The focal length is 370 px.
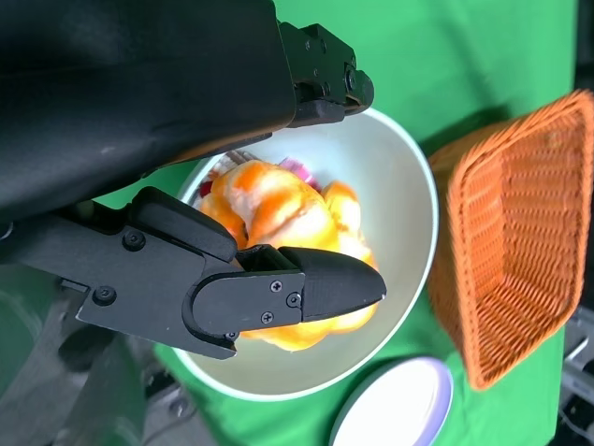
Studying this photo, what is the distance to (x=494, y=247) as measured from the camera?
451 millimetres

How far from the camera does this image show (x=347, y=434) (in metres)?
0.435

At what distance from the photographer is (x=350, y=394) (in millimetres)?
428

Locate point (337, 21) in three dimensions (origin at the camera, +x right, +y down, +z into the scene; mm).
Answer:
(31, -157, 283)

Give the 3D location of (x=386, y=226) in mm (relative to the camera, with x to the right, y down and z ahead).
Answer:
(78, 3, 316)

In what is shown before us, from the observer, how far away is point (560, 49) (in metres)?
0.401

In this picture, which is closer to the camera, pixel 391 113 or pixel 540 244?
pixel 391 113

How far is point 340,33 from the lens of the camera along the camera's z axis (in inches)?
11.31

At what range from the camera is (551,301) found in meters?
0.446

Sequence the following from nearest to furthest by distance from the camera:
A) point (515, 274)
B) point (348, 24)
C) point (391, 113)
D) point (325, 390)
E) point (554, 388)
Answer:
point (348, 24)
point (391, 113)
point (325, 390)
point (515, 274)
point (554, 388)

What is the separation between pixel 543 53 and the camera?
0.391 m

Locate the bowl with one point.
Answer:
(401, 185)

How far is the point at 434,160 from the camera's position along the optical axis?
35.2 cm

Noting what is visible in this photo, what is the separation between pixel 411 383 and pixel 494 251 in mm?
199

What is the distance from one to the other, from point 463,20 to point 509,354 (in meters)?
0.367

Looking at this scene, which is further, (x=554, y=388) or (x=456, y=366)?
(x=554, y=388)

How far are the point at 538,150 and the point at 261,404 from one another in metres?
0.393

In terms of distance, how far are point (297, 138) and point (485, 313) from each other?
0.351 meters
